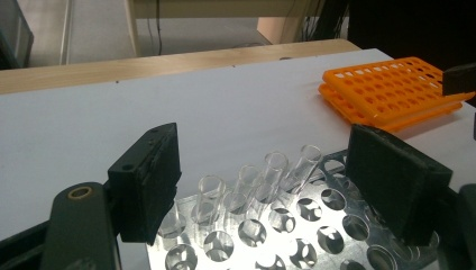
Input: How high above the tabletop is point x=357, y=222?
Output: about 7.3 centimeters
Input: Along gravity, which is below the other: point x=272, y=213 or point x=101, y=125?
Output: point x=101, y=125
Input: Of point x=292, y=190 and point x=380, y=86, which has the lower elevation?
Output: point x=380, y=86
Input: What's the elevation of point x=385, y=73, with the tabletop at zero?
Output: about 4.9 centimeters
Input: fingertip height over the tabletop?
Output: about 14.8 centimeters
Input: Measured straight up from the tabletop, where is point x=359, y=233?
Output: about 7.3 centimeters
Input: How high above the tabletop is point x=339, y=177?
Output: about 7.3 centimeters
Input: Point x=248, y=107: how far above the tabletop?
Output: about 0.0 centimeters
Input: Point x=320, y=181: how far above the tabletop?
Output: about 7.3 centimeters
